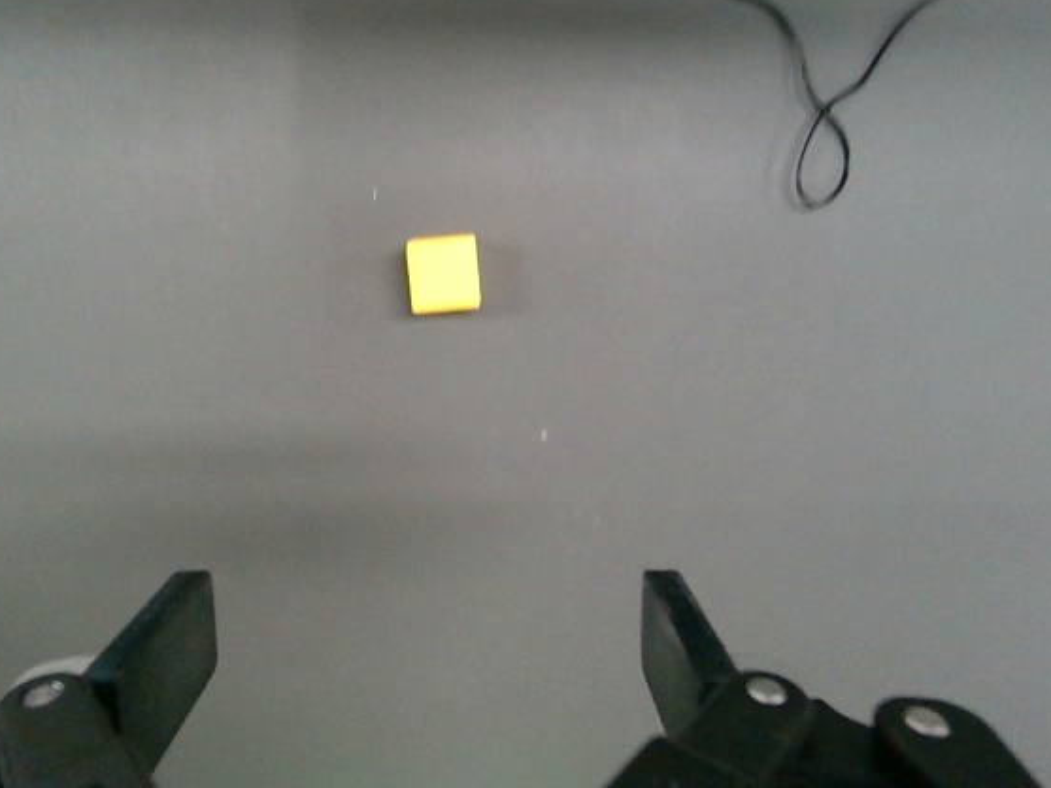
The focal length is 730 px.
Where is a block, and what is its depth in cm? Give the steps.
Location: (442, 278)
Edge pixels: (440, 234), (447, 313)
Apparent size = sqrt((447 - 440)^2 + (313 - 234)^2) = 79 px
Actual size ≈ 6.0 cm
Distance = focal length * actual size / apparent size = 730 * 6.0 / 79 = 55.4 cm
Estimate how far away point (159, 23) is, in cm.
55.4
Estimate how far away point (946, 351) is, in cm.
58.3
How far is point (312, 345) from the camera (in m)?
0.588
